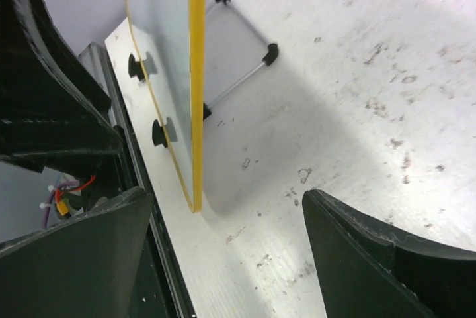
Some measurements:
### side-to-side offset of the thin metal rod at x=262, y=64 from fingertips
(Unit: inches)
right by 1.4 in

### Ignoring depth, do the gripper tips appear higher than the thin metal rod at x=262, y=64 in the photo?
no

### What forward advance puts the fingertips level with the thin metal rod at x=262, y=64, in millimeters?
198 mm

